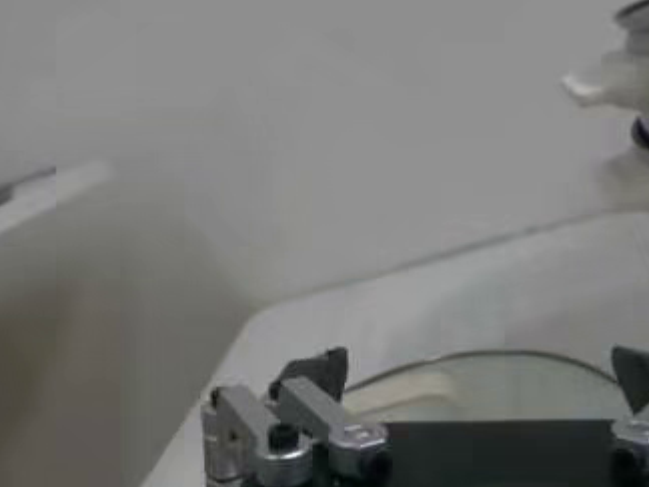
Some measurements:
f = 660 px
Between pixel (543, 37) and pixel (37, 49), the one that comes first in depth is pixel (543, 37).
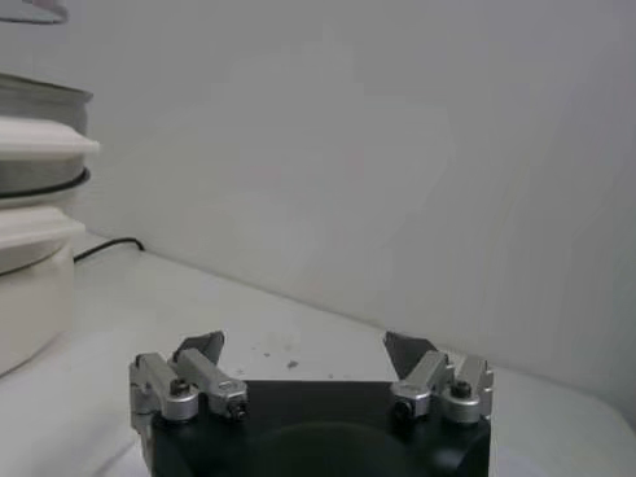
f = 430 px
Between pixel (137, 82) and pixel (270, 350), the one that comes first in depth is pixel (270, 350).
